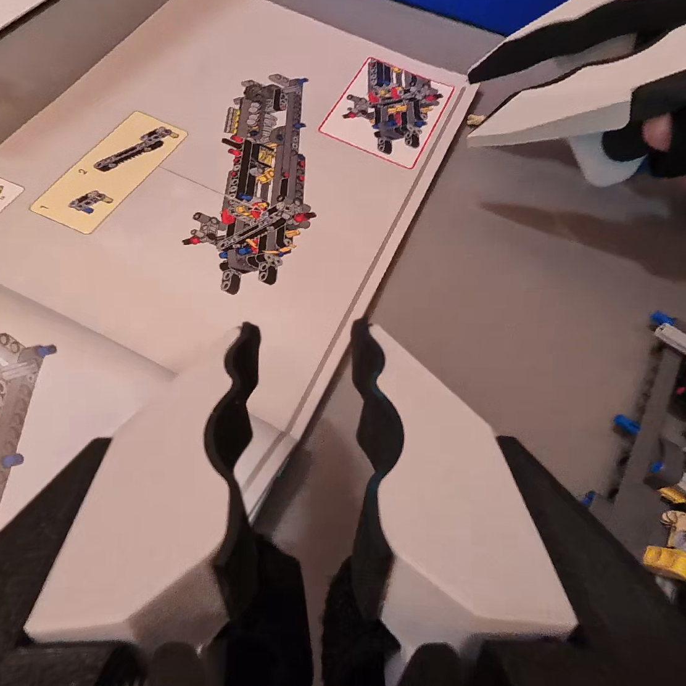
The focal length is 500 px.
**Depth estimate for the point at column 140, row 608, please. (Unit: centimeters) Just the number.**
6.0

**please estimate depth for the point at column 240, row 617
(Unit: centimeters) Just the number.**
15.5

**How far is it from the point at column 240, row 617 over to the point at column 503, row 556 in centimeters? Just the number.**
11.8

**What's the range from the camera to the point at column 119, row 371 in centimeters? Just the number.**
17.4

